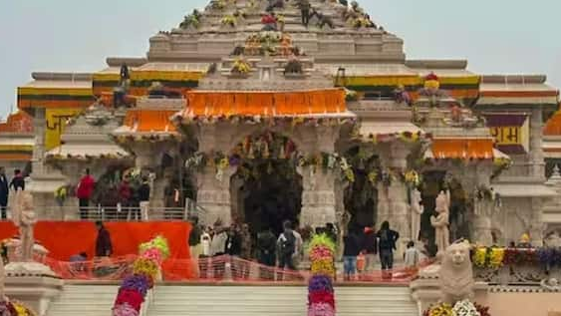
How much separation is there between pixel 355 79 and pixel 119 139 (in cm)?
1169

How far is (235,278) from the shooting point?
3873cm

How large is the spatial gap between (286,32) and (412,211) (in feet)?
50.2

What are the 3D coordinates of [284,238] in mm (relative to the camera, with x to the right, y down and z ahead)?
(93, 1891, 40091)

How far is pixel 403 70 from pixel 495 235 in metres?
6.81

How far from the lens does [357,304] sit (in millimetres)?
34756

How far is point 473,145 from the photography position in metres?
56.9

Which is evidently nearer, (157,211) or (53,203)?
(157,211)

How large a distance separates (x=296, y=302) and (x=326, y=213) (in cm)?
1162

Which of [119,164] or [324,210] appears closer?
[324,210]

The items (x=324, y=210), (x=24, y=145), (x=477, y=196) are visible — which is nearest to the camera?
(x=324, y=210)

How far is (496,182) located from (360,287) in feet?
98.5

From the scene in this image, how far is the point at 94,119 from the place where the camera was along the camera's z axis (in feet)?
196

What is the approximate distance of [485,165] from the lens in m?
57.0

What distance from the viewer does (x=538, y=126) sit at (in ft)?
224

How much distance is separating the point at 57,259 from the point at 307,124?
327 inches

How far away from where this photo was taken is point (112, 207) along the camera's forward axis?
46746 millimetres

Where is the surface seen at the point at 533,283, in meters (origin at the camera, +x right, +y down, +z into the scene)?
(5.56, 2.76, 37.49)

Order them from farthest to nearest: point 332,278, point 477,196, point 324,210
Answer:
point 477,196
point 324,210
point 332,278

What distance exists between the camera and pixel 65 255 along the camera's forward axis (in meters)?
42.1

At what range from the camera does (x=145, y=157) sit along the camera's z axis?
51.9 metres

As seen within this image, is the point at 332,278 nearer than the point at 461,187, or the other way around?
the point at 332,278

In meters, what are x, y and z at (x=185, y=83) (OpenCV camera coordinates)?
(-3.35, -2.64, 60.62)
